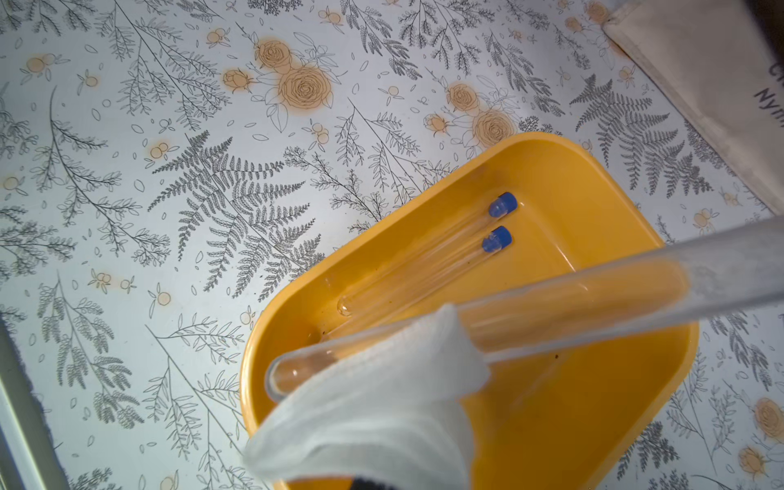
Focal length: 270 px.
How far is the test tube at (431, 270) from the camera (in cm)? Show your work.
Actual span ≈ 15.7 cm
Opposite edges: (348, 319), (505, 228)
Span in the image = √((505 − 348)² + (319 − 228)²) = 181 px
Depth = focal length × actual span / span in the image = 270 × 15.7 / 181 = 23.4 cm
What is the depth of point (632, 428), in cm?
15.7
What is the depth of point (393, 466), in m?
0.069
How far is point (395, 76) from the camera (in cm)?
29.9
